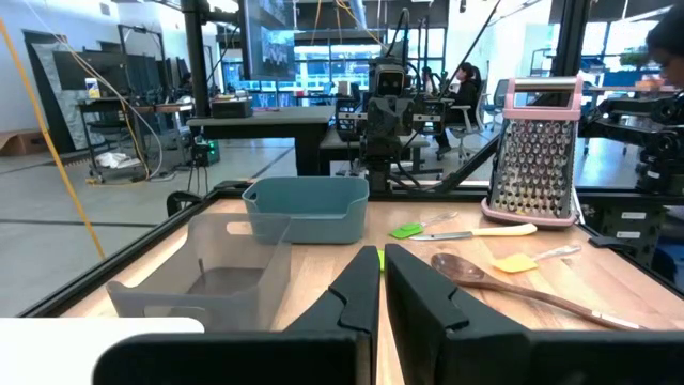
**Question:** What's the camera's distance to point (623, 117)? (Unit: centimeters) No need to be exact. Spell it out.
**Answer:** Eighty-five centimetres.

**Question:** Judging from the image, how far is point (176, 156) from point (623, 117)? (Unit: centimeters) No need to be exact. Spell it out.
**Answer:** Four hundred fifty-nine centimetres.

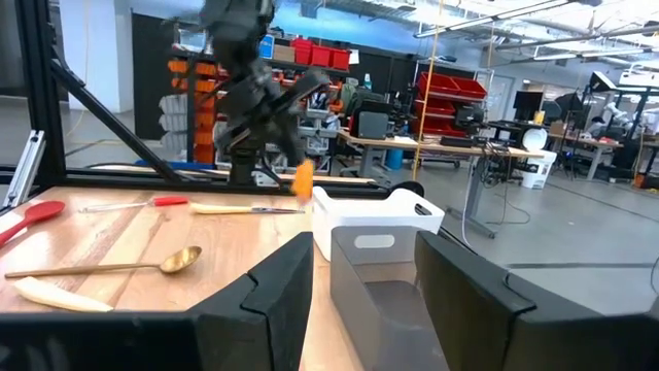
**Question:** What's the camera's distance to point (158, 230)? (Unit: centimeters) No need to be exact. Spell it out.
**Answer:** Fifty-two centimetres.

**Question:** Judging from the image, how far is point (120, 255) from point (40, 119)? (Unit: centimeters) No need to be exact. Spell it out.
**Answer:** Thirty-six centimetres.

